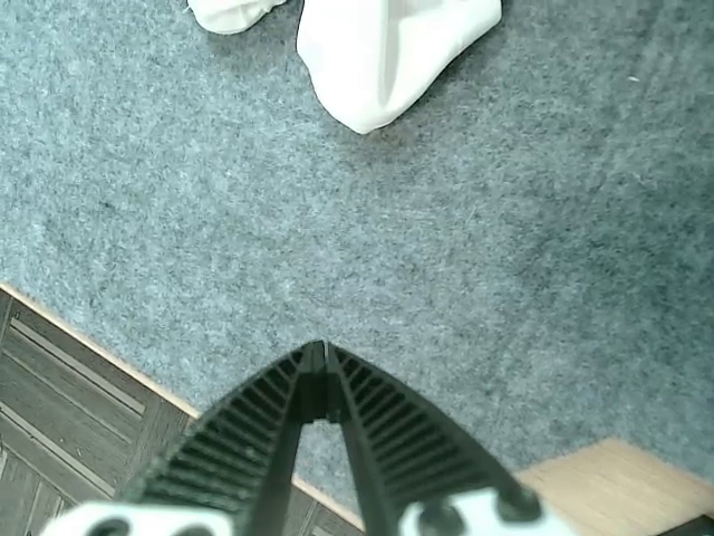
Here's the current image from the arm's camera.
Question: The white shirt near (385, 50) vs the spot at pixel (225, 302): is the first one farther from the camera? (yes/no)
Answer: No

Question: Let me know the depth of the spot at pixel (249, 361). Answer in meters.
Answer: Its depth is about 0.257 meters.

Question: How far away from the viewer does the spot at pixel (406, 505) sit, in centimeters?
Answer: Maybe 7.8 centimeters.

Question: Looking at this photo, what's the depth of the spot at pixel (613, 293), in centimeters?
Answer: Looks like 19.6 centimeters.

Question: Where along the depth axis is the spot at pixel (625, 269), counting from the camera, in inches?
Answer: 7.6 inches, roughly.

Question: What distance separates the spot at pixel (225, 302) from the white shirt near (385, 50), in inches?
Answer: Around 5.6 inches, point to point.

